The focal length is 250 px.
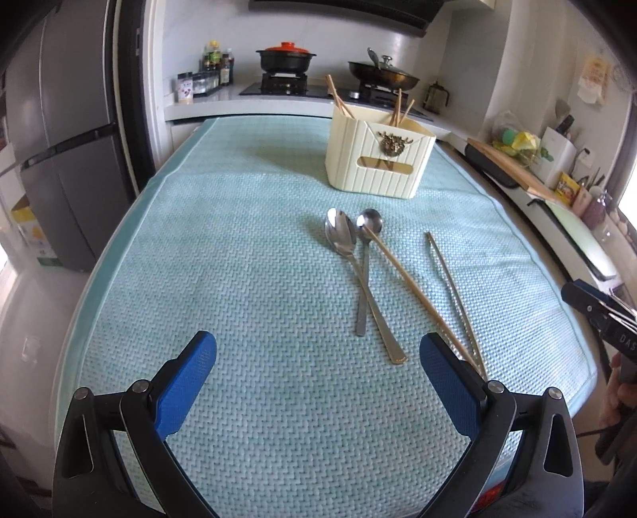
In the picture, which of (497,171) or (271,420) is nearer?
(271,420)

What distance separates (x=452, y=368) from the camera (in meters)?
0.077

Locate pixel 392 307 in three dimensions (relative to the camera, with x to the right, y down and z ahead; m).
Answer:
(0.080, 0.046, 0.251)

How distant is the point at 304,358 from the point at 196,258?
0.547ft

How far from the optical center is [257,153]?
1.525 feet

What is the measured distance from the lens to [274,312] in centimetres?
23.0

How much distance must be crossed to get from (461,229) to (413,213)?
9.2 cm

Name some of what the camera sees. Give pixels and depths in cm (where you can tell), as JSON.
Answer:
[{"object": "teal mat", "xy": [223, 255], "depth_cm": 26.8}, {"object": "red-lidded pot", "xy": [286, 56], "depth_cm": 68.5}, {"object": "cream utensil holder", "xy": [378, 167], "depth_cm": 36.3}, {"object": "grey fridge", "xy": [60, 132]}]

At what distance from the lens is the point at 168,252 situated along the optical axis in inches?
10.33

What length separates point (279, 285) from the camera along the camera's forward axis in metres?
0.251

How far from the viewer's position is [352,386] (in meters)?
0.187

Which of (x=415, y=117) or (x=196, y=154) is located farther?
(x=415, y=117)

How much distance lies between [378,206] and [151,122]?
0.735 metres

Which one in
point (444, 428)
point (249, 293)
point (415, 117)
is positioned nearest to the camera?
point (444, 428)

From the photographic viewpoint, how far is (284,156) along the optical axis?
0.462m

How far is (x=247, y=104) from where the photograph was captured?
2.062 feet

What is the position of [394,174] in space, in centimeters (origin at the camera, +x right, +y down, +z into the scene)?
(12.8, -14.6, 37.0)

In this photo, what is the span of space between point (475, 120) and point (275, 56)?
0.906 m
